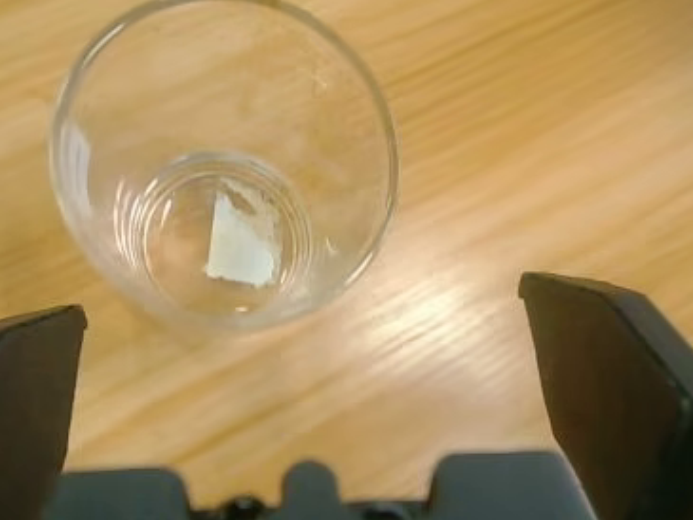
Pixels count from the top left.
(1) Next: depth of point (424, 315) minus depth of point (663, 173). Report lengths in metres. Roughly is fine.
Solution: About -0.04 m
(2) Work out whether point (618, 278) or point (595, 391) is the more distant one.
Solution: Point (618, 278)
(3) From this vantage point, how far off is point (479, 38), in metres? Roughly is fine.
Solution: About 0.24 m
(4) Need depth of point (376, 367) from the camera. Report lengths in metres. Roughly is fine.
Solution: About 0.20 m
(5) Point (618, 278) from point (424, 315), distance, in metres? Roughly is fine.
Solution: About 0.08 m
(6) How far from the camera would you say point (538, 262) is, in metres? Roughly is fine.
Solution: About 0.23 m
